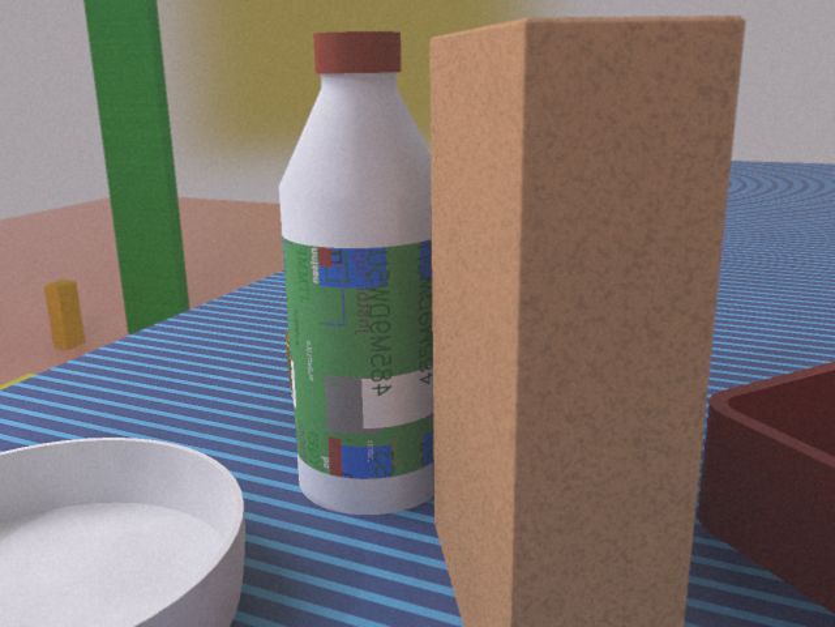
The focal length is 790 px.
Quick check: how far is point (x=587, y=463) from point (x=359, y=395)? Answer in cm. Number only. 13
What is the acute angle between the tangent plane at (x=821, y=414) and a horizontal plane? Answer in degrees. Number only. 90
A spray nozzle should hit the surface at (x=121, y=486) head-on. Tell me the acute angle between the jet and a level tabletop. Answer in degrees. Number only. 8
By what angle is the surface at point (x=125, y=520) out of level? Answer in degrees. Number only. 0
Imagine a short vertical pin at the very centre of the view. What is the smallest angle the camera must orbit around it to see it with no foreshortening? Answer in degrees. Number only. 18
